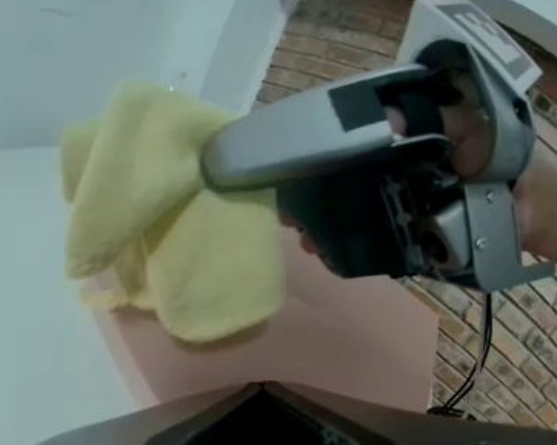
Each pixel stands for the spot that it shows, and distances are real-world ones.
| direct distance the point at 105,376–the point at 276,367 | 11.7 cm. |
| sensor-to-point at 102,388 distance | 9.9 cm. |
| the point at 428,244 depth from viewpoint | 12.3 cm. |
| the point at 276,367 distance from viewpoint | 11.0 cm. |
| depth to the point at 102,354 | 11.9 cm. |
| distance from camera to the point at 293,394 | 6.3 cm. |
